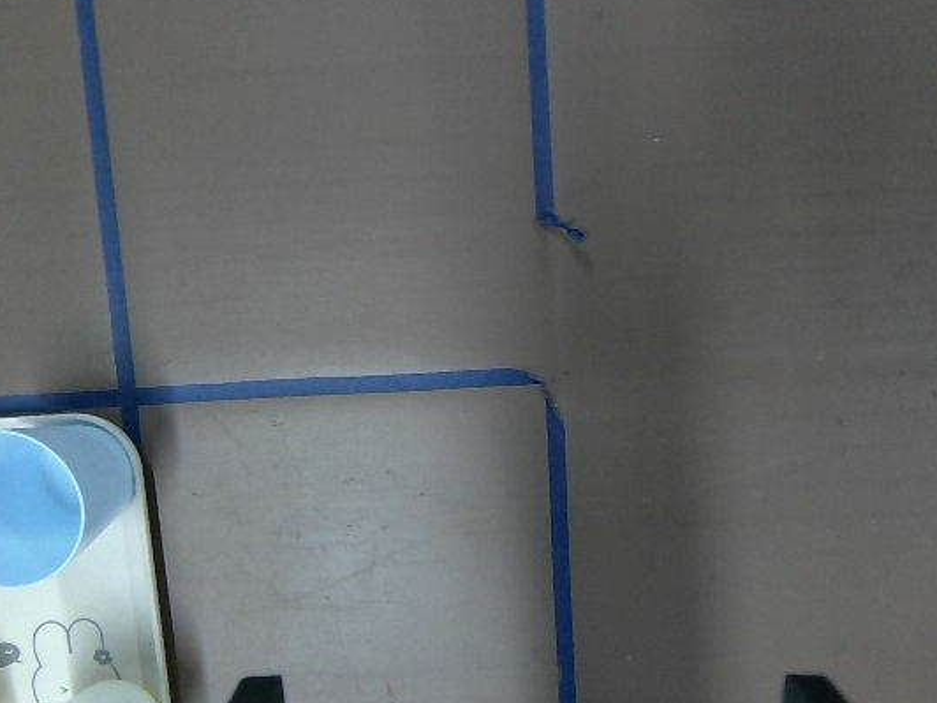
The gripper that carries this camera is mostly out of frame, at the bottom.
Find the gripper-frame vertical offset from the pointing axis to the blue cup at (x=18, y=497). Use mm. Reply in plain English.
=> Shift 27 mm down.
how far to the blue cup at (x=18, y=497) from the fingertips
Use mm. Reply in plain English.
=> It's 383 mm.
